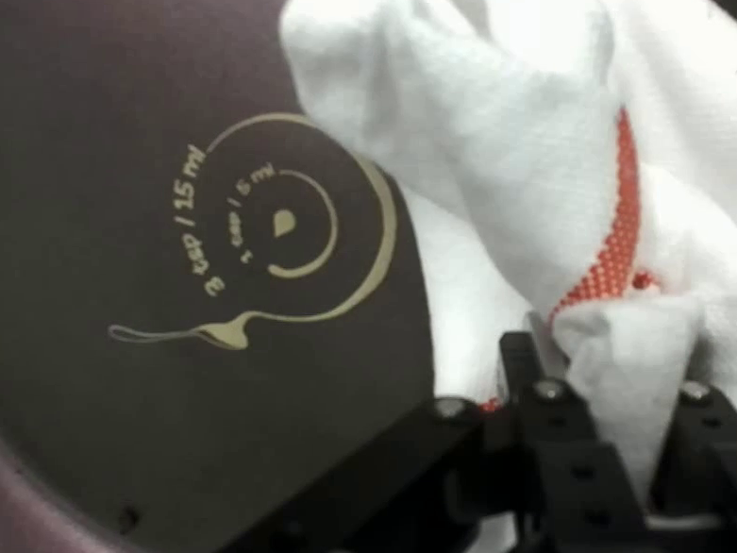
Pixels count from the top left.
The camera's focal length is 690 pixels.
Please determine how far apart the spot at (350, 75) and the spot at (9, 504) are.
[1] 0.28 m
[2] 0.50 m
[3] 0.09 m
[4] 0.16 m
[4] 0.16 m

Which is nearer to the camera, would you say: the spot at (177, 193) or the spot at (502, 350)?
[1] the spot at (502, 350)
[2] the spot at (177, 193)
[1] the spot at (502, 350)

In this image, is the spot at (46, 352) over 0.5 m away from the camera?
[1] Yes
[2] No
[2] No

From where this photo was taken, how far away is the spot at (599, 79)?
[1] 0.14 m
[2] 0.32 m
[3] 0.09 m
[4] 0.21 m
[1] 0.14 m

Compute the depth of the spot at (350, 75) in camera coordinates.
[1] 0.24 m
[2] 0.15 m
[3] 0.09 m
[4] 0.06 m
[2] 0.15 m

